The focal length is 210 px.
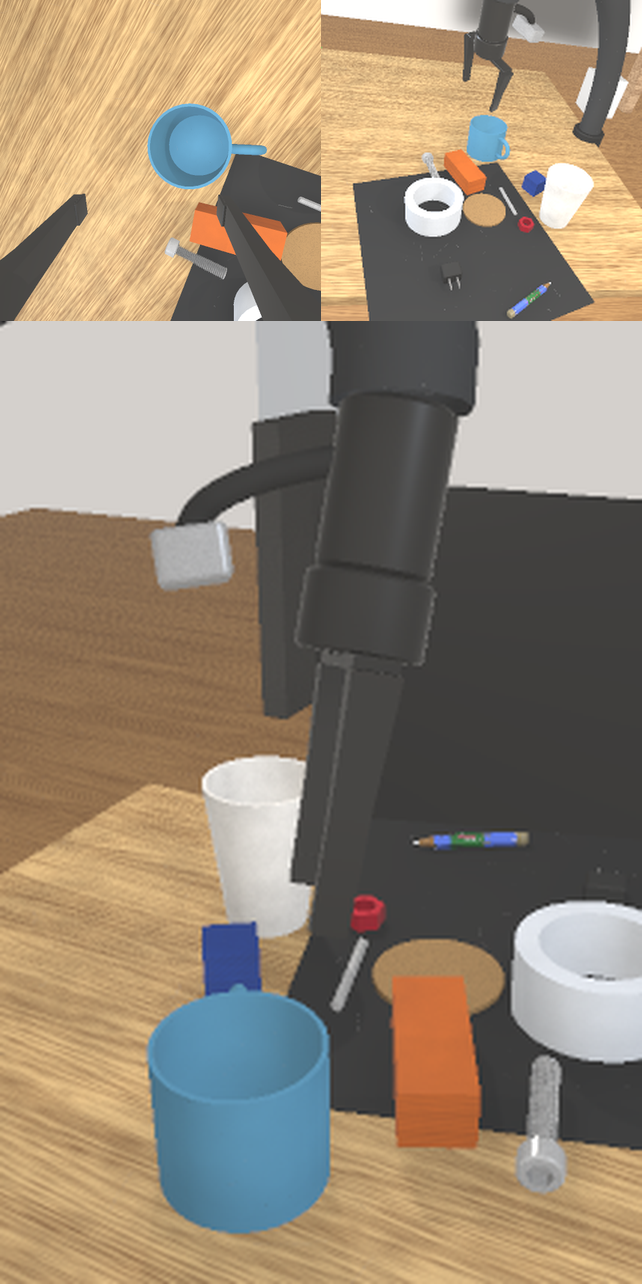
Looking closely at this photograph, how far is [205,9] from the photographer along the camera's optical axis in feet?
0.904

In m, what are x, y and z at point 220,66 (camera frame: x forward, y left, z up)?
(0.276, -0.080, 0.124)

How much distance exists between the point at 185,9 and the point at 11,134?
373mm

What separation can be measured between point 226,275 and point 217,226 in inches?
3.74

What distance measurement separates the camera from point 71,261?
1.266ft

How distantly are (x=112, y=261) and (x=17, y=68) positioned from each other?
382mm

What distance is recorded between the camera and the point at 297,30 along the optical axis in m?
0.245

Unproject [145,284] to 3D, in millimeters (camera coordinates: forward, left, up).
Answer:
(341, 24, -202)

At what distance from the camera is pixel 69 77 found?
0.352 m

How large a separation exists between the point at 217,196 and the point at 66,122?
0.274 meters

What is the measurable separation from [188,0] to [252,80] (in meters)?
0.140

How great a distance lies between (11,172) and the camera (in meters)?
0.413

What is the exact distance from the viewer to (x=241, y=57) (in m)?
0.267

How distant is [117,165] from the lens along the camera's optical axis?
13.30 inches

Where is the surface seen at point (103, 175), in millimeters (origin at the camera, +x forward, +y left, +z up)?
(348, 93, -25)

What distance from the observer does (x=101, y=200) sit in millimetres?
353

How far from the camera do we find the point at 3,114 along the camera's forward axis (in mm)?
407

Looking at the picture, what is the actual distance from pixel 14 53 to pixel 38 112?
0.381 feet
